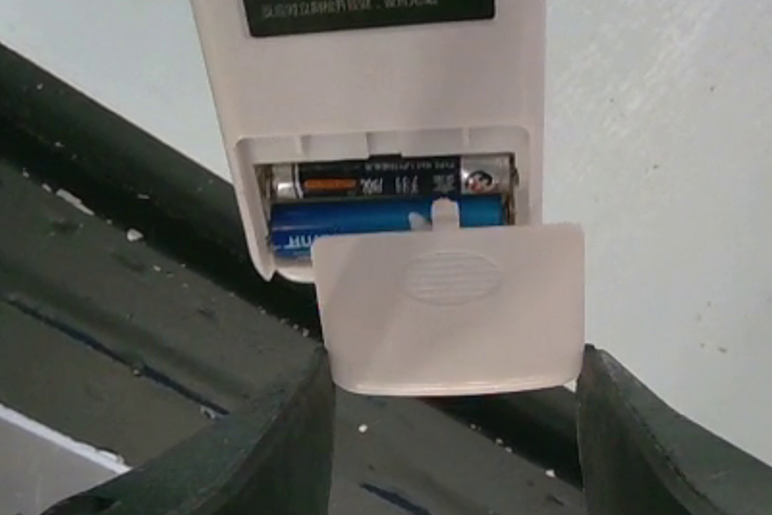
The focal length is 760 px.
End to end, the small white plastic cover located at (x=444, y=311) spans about 5 cm.
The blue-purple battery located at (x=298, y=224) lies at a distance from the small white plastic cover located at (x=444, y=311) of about 3 cm.
